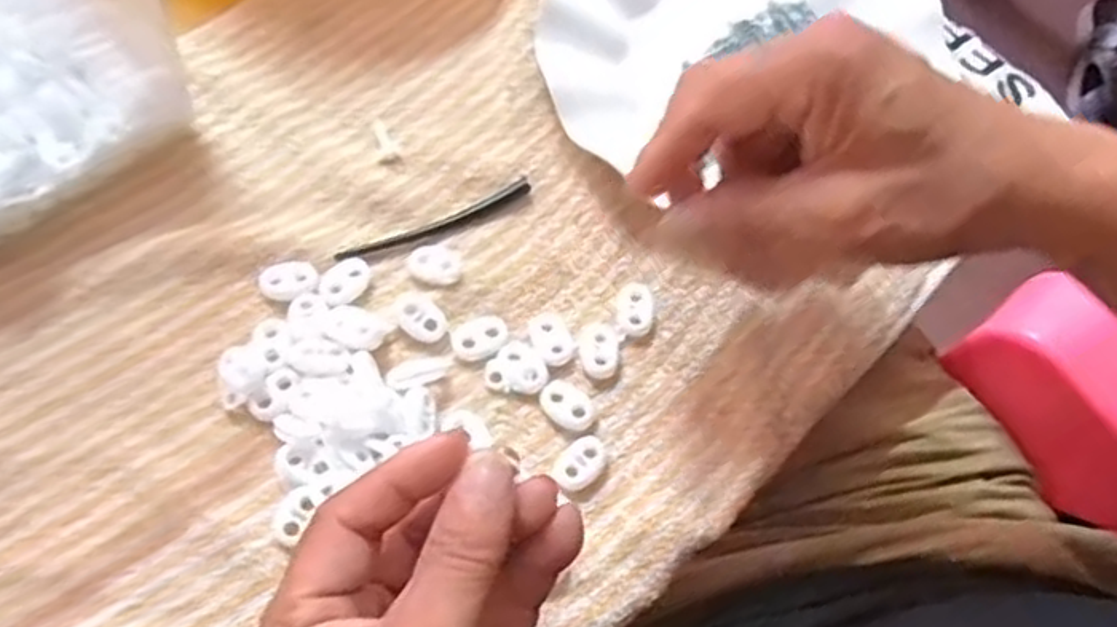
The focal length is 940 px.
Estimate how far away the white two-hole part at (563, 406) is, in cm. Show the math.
Endpoints: (544, 386), (592, 428)
Actual size ≈ 2.5 cm
Apparent size = √((592 - 544)² + (428 - 386)²) = 64 px
Distance = focal length × actual size / apparent size = 940 × 2.5 / 64 = 36.7 cm
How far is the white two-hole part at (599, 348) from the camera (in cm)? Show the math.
Endpoints: (599, 322), (599, 383)
Actual size ≈ 2.4 cm
Apparent size = 383 - 322 = 61 px
Distance = focal length × actual size / apparent size = 940 × 2.4 / 61 = 37.0 cm
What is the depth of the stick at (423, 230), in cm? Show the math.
Endpoints: (338, 261), (531, 183)
Actual size ≈ 8.7 cm
Apparent size = √((531 - 338)² + (261 - 183)²) = 208 px
Distance = focal length × actual size / apparent size = 940 × 8.7 / 208 = 39.3 cm
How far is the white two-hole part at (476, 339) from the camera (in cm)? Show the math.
Endpoints: (449, 339), (508, 339)
Actual size ≈ 2.3 cm
Apparent size = 508 - 449 = 59 px
Distance = focal length × actual size / apparent size = 940 × 2.3 / 59 = 36.6 cm
